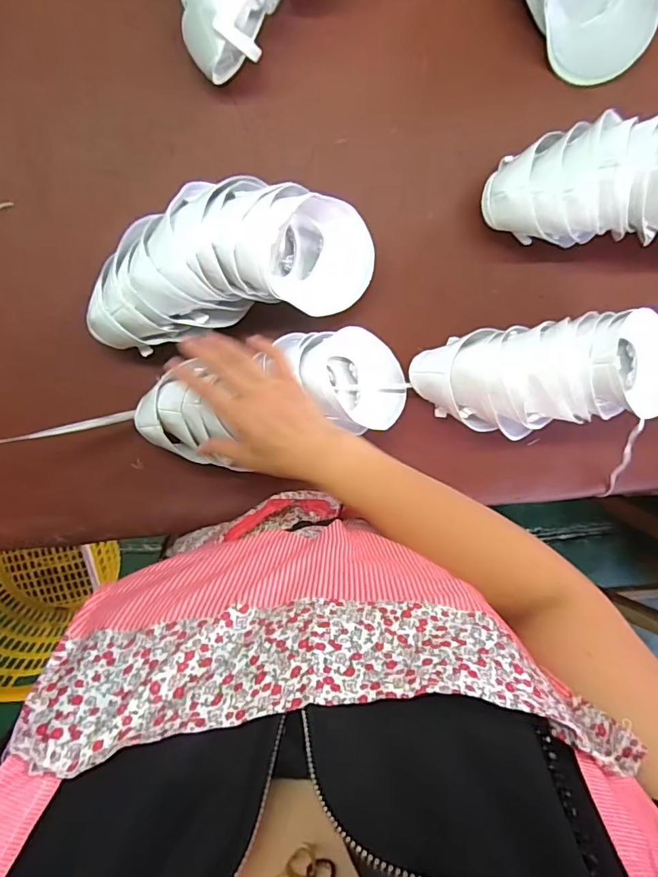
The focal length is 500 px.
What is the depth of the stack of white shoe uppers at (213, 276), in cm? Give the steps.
Opposite edges: (86, 308), (374, 245)
Actual span ≈ 31.8 cm
Span in the image = √((374 - 86)² + (308 - 245)²) = 295 px
Distance = focal length · actual span / span in the image = 500 · 31.8 / 295 = 53.9 cm
